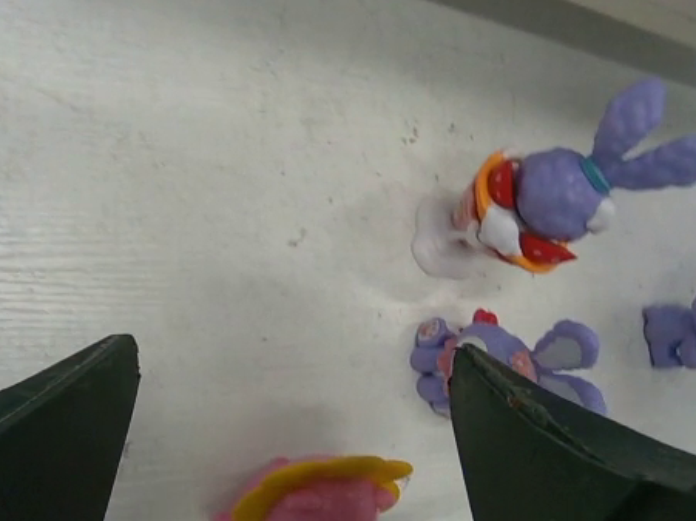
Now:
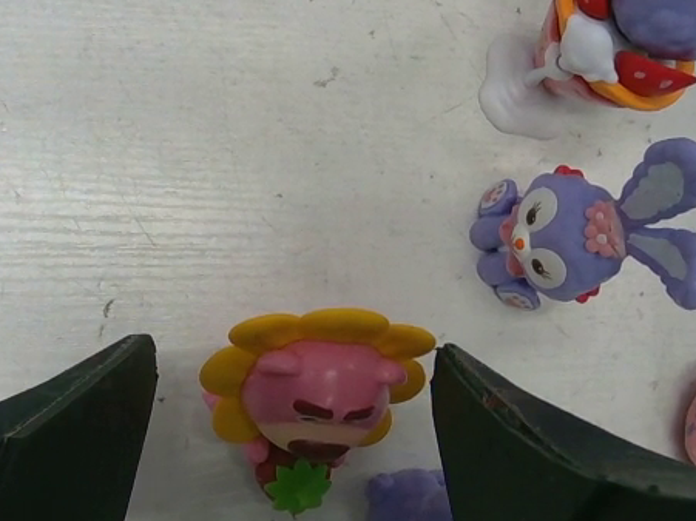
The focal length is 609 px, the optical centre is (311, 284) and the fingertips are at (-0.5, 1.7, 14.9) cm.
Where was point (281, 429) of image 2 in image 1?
out of view
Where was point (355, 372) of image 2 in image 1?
[362, 503]
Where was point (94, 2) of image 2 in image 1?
[109, 180]
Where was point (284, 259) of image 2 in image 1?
[270, 392]
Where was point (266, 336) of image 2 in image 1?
[293, 481]
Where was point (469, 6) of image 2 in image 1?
[401, 175]
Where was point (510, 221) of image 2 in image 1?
[445, 354]
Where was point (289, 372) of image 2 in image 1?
[313, 508]
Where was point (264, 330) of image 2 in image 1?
[293, 476]
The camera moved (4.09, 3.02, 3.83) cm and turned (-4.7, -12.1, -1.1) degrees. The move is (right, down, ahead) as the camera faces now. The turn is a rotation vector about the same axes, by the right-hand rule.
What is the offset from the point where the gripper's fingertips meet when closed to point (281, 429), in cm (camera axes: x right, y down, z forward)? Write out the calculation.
In image 1: out of view, so can't triangulate
Estimated depth ~ 14.2 cm
Right of the camera = (x - centre x) * depth / focal length = (281 - 311) * 14.2 / 609 = -0.7 cm
Down from the camera = (y - centre y) * depth / focal length = (429 - 284) * 14.2 / 609 = 3.4 cm
Offset = (right, down, depth) - fingertips = (-0.7, 3.4, 14.2) - (-0.5, 1.7, 14.9) = (-0.2, 1.7, -0.7) cm
Would closing now pinch that exact spot? yes
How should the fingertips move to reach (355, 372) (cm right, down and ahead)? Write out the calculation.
In image 1: (362, 503)
Lens distortion: small
With the camera's turn undone = (362, 503) rotated by (4.7, 12.1, 1.1) degrees = (489, 458)
Shift in x = 489 - 355 = 134 px
Pixels from centre = 489 - 311 = 178 px
Depth = (focal length * move right - pixels from centre * move ahead) / shift = (609 * 4.09 - 178 * 3.83) / 134 = (2490.81 - 681.74) / 134 = 1809.07 / 134 = 13.5 cm
Right of the camera = (x - centre x) * depth / focal length = (355 - 311) * 13.5 / 609 = 1.0 cm
Down from the camera = (y - centre y) * depth / focal length = (372 - 284) * 13.5 / 609 = 2.0 cm
Offset = (right, down, depth) - fingertips = (1.0, 2.0, 13.5) - (-0.5, 1.7, 14.9) = (1.5, 0.3, -1.4) cm
Would closing now pinch that exact spot? yes
